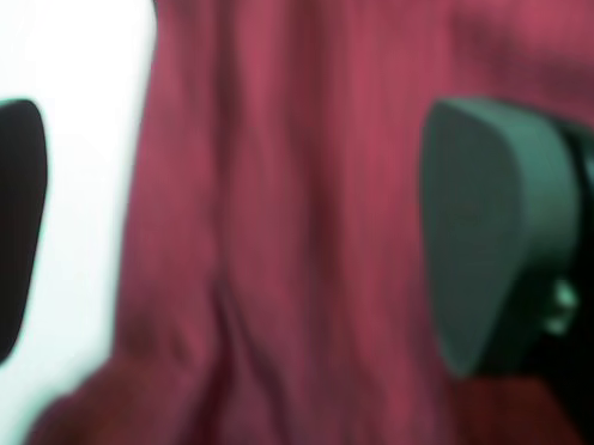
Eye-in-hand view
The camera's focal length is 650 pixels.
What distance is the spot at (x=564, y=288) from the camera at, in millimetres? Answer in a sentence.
The picture puts the spot at (x=564, y=288) at a depth of 79 millimeters.
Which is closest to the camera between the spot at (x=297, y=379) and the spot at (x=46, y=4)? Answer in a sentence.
In the depth comparison of the spot at (x=297, y=379) and the spot at (x=46, y=4), the closer one is the spot at (x=297, y=379).
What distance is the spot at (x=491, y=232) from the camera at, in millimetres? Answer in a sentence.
The camera's distance to the spot at (x=491, y=232) comes out to 83 millimeters.
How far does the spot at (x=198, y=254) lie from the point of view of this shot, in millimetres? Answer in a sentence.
The estimated depth of the spot at (x=198, y=254) from the camera is 157 millimeters.
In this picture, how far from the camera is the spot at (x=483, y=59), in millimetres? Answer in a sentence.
From where the picture was taken, the spot at (x=483, y=59) is about 158 millimeters away.
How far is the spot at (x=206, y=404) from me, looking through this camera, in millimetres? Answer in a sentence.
The camera is separated from the spot at (x=206, y=404) by 148 millimeters.
